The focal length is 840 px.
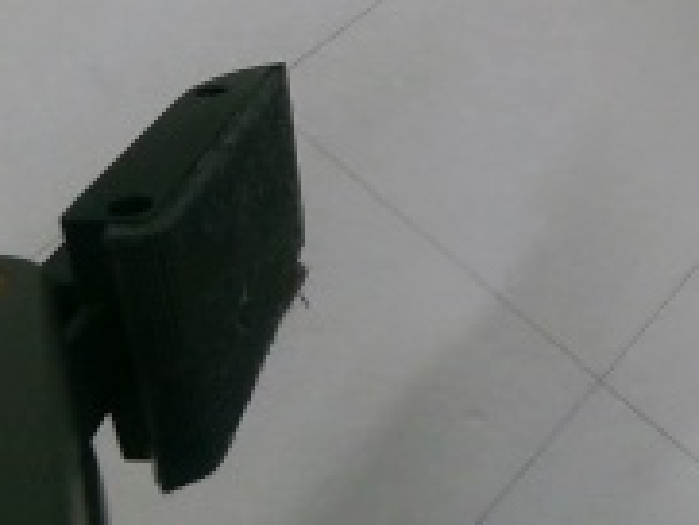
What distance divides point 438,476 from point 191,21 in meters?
0.115

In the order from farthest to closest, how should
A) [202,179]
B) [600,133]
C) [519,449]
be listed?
[600,133], [519,449], [202,179]

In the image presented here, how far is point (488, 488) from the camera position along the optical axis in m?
0.140

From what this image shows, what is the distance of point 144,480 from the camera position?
148 millimetres

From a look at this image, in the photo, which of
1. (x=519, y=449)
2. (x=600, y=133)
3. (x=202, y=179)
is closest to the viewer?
(x=202, y=179)

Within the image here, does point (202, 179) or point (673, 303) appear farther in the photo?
point (673, 303)

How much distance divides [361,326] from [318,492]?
0.097ft

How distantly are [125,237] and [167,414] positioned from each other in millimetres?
19

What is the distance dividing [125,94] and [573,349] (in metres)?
0.107

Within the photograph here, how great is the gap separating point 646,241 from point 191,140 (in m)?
0.098

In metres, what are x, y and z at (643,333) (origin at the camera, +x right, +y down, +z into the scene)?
(0.054, 0.013, 0.149)

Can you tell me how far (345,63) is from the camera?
7.25 inches

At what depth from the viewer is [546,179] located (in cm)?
16.5

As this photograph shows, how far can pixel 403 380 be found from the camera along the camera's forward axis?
0.150m

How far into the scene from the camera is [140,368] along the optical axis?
8.6cm

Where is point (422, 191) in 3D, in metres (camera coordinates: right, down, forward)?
(0.015, -0.014, 0.167)

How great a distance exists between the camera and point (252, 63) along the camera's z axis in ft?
0.612

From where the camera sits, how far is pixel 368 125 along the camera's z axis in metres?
0.176

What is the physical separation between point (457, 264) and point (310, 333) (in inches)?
1.18

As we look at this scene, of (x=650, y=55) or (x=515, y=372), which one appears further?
(x=650, y=55)

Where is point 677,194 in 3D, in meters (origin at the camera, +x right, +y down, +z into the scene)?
(0.066, -0.013, 0.161)

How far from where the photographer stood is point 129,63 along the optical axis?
19.0 cm

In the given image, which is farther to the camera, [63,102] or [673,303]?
[63,102]
